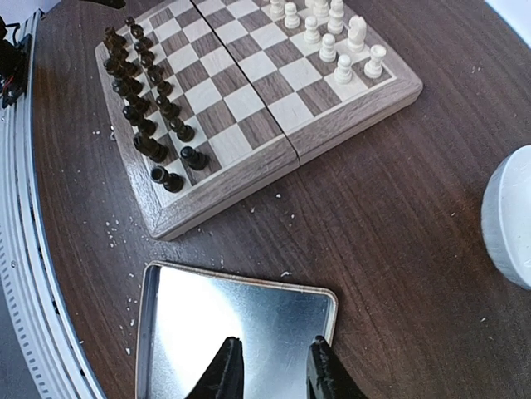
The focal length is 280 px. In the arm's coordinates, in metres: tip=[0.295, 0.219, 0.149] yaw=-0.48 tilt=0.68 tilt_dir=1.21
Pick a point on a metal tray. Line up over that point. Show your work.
Metal tray: at (241, 307)
Spot straight below the gripper: (290, 305)
Offset right in the image: about -0.042 m
Offset up in the image: about -0.002 m
Image right, in the arm's axes = (cos(yaw), sin(yaw)) = (cos(-0.48), sin(-0.48)) = (0.887, -0.462)
Image up, in the arm's axes = (-sin(yaw), cos(yaw)) = (0.462, 0.887)
Move = offset right * image right + offset up * image up = -0.042 * (0.887, -0.462) + (-0.002) * (0.462, 0.887) = (-0.038, 0.018) m
New position = tip + move = (0.295, 0.219) + (-0.038, 0.018) = (0.257, 0.237) m
Length of the move = sqrt((-0.038)^2 + 0.018^2) = 0.042 m
Lined up already (within 0.02 m)? 0.042 >= 0.02, so no
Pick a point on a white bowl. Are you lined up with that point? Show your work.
White bowl: at (510, 216)
Spot straight below the gripper: (290, 305)
Offset right in the image: about 0.211 m
Offset up in the image: about 0.059 m
Image right, in the arm's axes = (cos(yaw), sin(yaw)) = (cos(-0.48), sin(-0.48)) = (0.887, -0.462)
Image up, in the arm's axes = (-sin(yaw), cos(yaw)) = (0.462, 0.887)
Move = offset right * image right + offset up * image up = 0.211 * (0.887, -0.462) + 0.059 * (0.462, 0.887) = (0.214, -0.045) m
New position = tip + move = (0.295, 0.219) + (0.214, -0.045) = (0.509, 0.174) m
Length of the move = sqrt(0.214^2 + (-0.045)^2) = 0.219 m
Lined up (within 0.02 m)? 0.219 >= 0.02, so no
